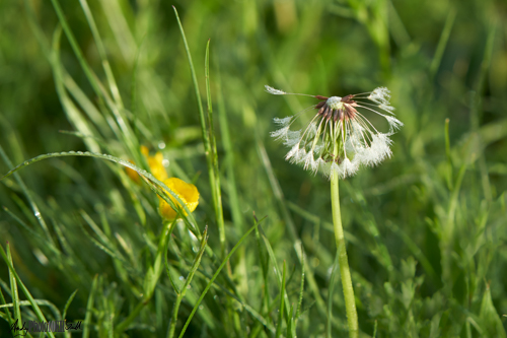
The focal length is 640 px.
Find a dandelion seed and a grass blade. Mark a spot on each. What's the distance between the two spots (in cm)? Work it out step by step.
Dandelion seed: at (339, 133), depth ≈ 18.0 cm
Grass blade: at (205, 138), depth ≈ 20.7 cm
Offset across the image ≈ 3.9 cm
Depth offset = 20.7 - 18.0 = 2.7 cm
Distance = sqrt(offset across the image^2 + depth offset^2) = sqrt(3.9^2 + 2.7^2) = 4.7 cm
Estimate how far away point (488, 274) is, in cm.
24.5
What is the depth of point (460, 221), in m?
0.260
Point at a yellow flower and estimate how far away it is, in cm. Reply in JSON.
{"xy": [183, 195], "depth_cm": 20.1}
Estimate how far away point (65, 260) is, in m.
0.234
